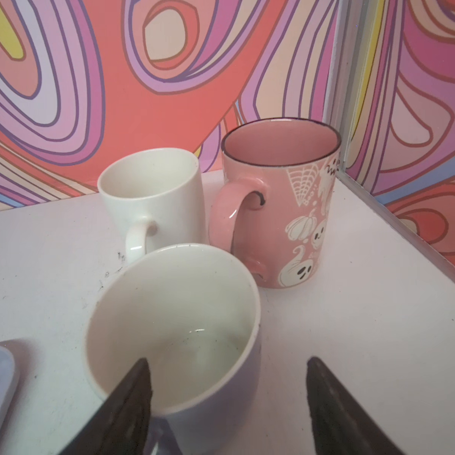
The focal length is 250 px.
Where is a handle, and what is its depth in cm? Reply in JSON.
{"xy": [143, 228], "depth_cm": 17.3}
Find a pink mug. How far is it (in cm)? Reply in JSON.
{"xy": [269, 211], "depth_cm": 17.7}
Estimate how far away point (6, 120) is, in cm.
36.3
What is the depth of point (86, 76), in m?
0.352
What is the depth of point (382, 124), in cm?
35.8
